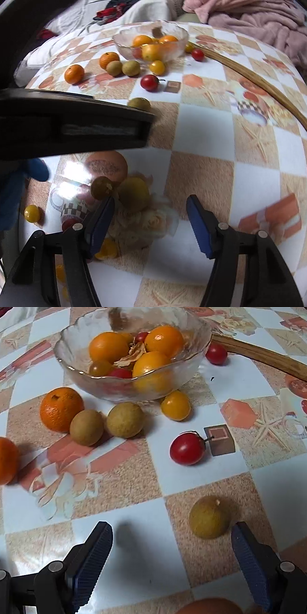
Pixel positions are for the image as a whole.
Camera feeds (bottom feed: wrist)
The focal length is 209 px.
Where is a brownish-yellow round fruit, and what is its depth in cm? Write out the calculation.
Pixel: (209, 516)
Opposite edges: (209, 495), (209, 538)
Size in the image = 538 − 495 = 43 px
Actual size ≈ 2.5 cm
Distance from the camera = focal length × actual size ÷ size in the image = 209 × 2.5 ÷ 43 = 12.2 cm
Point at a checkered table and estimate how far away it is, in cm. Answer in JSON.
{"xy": [288, 482], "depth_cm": 14.5}
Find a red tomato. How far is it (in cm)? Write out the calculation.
Pixel: (187, 448)
Opposite edges: (175, 462), (200, 436)
Size in the image = √((200 − 175)² + (462 − 436)²) = 36 px
Actual size ≈ 2.3 cm
Distance from the camera = focal length × actual size ÷ size in the image = 209 × 2.3 ÷ 36 = 13.4 cm
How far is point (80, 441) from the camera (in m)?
0.136
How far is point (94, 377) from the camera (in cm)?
11.7
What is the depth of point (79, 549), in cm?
8.7
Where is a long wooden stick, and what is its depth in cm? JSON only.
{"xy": [305, 374], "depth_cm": 18.3}
